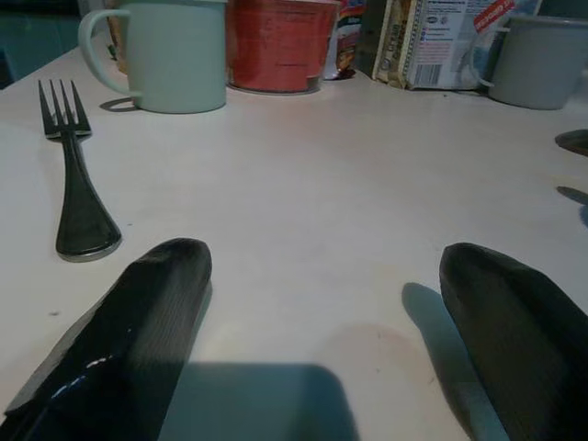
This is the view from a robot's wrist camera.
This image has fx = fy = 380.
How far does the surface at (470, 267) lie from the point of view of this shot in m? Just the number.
0.090
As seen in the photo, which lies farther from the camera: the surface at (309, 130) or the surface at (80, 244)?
surface at (309, 130)
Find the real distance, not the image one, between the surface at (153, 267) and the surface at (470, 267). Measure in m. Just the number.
0.072
